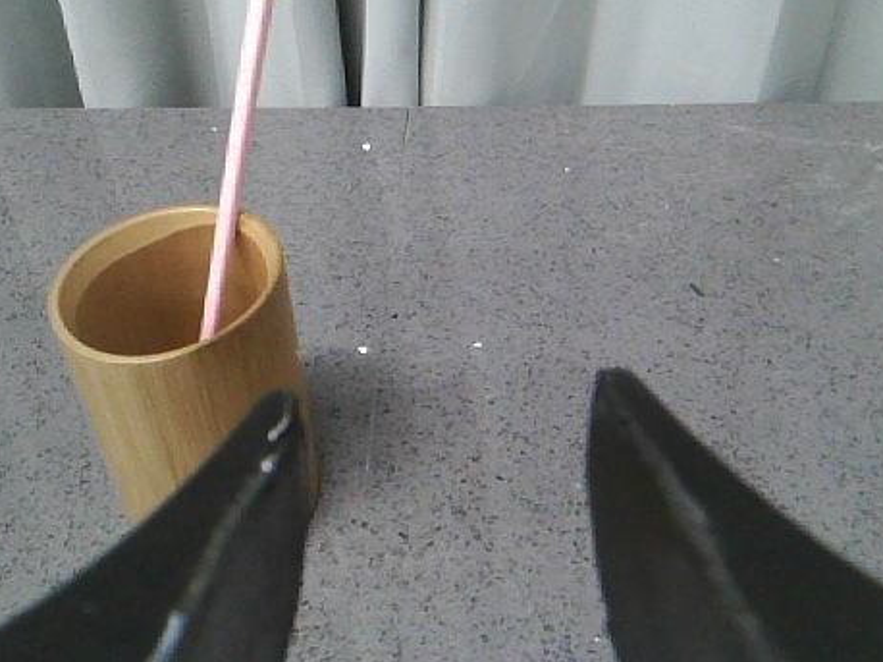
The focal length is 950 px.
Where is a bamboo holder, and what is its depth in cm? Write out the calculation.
Pixel: (164, 392)
Edges: (75, 381), (294, 333)
Span in the image = √((294 − 75)² + (381 − 333)²) = 224 px
Physical span ≈ 7.3 cm
Distance = focal length × physical span / span in the image = 950 × 7.3 / 224 = 31.0 cm
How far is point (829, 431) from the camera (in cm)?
43.4
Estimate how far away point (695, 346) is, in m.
0.479
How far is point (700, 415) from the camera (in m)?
0.442
